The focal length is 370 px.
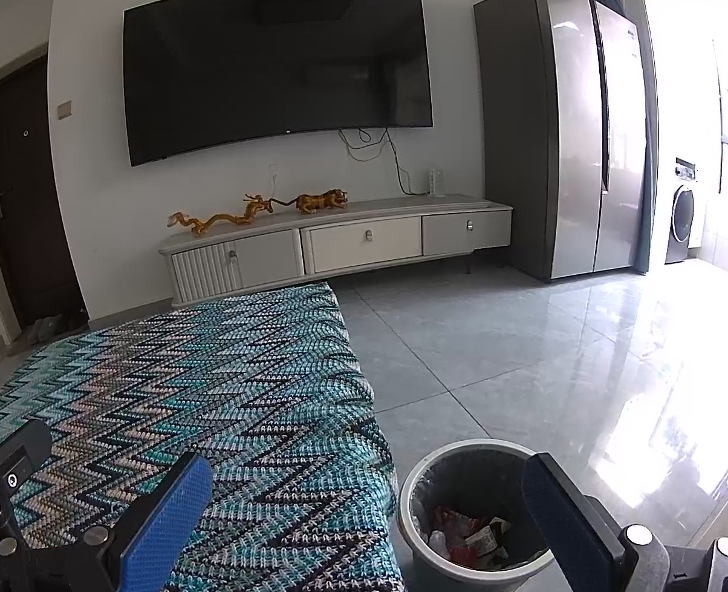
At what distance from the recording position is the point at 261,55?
1485 millimetres

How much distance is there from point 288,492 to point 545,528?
0.209m

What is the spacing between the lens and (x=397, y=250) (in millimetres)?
1836

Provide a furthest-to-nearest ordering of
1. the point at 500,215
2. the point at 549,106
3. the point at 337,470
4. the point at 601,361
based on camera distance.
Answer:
the point at 500,215 > the point at 549,106 > the point at 601,361 > the point at 337,470

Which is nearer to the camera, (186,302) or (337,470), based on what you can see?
(337,470)

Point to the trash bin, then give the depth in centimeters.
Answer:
(470, 533), 49.8 centimeters

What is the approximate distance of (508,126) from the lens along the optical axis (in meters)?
1.848

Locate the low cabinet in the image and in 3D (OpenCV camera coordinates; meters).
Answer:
(335,243), at (-0.130, -0.247, 1.718)

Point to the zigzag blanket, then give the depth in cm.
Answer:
(229, 412), 32.7 cm

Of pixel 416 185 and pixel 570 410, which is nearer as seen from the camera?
pixel 570 410

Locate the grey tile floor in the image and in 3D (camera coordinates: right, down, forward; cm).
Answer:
[523,364], at (55.2, 22.2, 118.6)

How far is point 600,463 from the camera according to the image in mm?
742

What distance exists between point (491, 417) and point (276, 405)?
79.9 cm

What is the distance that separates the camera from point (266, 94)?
1.573 m

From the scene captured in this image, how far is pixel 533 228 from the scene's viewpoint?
1.868m

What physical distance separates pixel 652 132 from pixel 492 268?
4.916 feet

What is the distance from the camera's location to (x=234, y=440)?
29.1 cm

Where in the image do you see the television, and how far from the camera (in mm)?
(275, 69), 1536 mm

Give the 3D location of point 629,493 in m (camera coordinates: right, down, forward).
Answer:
(0.650, 0.448, 0.637)

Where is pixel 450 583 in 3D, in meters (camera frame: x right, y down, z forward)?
(0.111, 0.358, 0.358)

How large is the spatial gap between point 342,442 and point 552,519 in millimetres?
227

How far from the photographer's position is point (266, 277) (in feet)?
5.445
